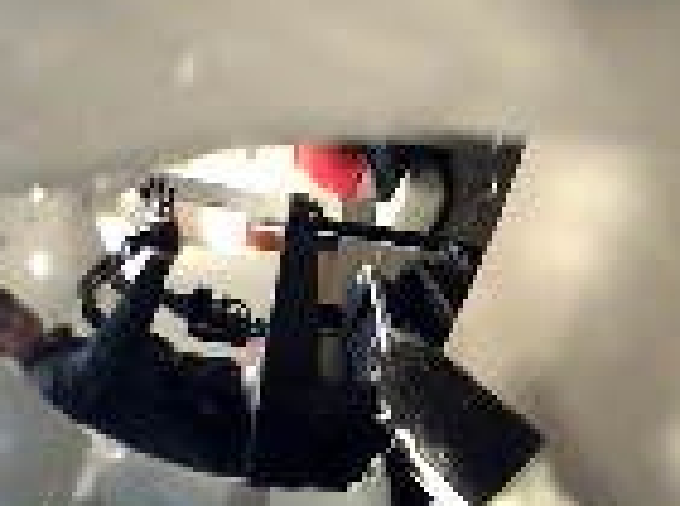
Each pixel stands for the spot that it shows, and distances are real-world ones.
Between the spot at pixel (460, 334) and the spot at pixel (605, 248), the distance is 21 cm.
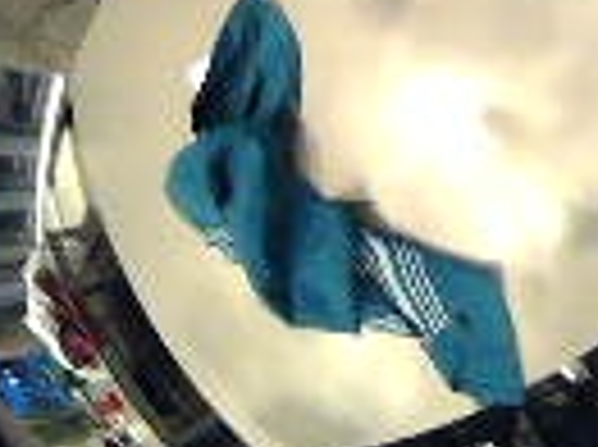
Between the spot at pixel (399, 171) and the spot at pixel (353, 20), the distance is 16 cm.
